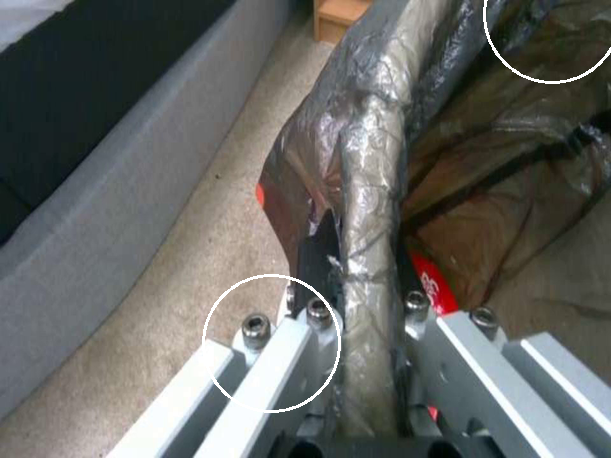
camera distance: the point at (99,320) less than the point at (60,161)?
no
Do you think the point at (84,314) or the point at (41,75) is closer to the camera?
the point at (41,75)
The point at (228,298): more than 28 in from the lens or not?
no
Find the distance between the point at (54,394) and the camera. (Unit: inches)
19.2 in
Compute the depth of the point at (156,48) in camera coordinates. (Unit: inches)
18.5 in
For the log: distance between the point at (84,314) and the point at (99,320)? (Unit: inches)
1.5 in
